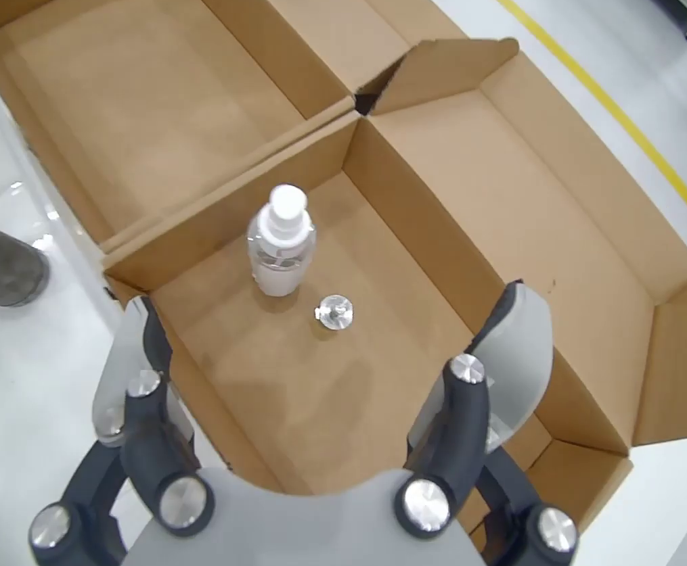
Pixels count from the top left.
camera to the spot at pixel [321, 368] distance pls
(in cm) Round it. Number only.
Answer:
26
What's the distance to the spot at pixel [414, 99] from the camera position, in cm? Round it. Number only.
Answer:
27
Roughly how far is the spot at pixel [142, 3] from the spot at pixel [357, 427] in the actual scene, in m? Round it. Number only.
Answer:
0.46
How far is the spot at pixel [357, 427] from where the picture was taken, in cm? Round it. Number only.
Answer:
26
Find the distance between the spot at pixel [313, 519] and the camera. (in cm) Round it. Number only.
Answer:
6
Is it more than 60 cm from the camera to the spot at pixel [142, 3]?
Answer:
no
